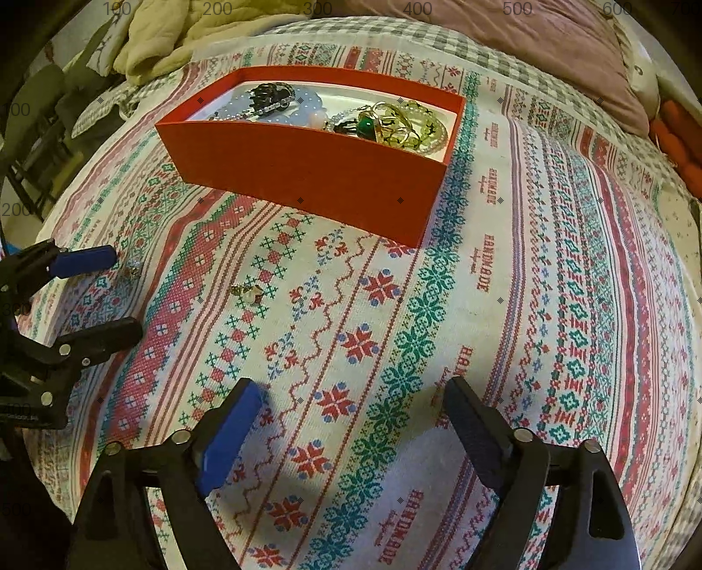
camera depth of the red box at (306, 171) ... 0.115 m
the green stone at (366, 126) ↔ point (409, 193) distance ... 0.042 m
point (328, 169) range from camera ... 0.110 m
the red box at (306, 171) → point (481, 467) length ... 0.140 m
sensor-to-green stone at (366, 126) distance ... 0.109 m
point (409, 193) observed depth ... 0.105 m
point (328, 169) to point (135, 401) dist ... 0.152 m
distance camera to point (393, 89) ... 0.130 m
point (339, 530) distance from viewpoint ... 0.086 m
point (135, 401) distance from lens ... 0.102 m
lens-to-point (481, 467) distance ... 0.068 m
